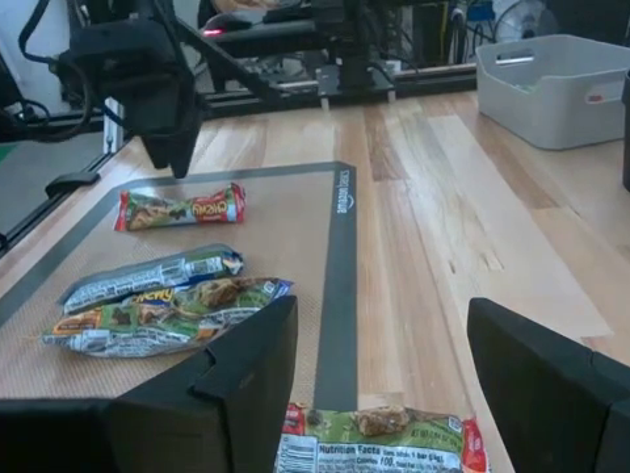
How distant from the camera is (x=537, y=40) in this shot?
58.4 cm

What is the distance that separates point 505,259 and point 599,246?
7.5 centimetres

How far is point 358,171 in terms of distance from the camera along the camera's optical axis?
483mm

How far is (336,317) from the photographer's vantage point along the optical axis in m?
0.295

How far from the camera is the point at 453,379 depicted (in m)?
0.240

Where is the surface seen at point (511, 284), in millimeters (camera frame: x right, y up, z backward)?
(141, -34, -297)

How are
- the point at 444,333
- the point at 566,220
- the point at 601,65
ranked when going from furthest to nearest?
the point at 601,65
the point at 566,220
the point at 444,333

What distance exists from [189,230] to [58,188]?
242mm

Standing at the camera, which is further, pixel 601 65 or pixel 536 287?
pixel 601 65

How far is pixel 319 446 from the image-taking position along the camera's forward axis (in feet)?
0.660

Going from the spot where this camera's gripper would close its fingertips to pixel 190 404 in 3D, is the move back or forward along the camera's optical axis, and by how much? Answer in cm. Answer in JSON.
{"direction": "back", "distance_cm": 5.1}

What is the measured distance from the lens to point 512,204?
15.15 inches

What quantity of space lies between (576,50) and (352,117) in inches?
12.73

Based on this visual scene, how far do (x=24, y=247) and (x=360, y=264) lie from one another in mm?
338

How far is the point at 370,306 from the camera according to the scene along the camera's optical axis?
299 millimetres

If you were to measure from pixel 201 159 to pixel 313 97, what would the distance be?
9.51 inches

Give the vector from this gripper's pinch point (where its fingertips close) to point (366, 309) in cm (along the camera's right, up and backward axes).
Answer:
(1.9, -3.2, -18.9)

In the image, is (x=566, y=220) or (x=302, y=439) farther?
(x=566, y=220)

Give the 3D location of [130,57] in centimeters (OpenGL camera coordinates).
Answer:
(-14.2, 13.8, -33.7)

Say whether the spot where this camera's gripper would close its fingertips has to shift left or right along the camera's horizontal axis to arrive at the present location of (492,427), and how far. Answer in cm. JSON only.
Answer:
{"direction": "right", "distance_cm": 7.4}

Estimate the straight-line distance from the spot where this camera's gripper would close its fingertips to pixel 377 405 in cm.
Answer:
14.7

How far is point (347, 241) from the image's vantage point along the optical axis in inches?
14.59

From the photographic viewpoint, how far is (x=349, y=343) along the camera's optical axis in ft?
0.896

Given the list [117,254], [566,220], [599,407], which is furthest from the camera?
[117,254]

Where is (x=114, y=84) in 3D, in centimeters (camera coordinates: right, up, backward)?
(-16.1, 12.3, -35.4)

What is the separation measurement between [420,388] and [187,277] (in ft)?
0.602

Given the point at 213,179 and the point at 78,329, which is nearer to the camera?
the point at 78,329
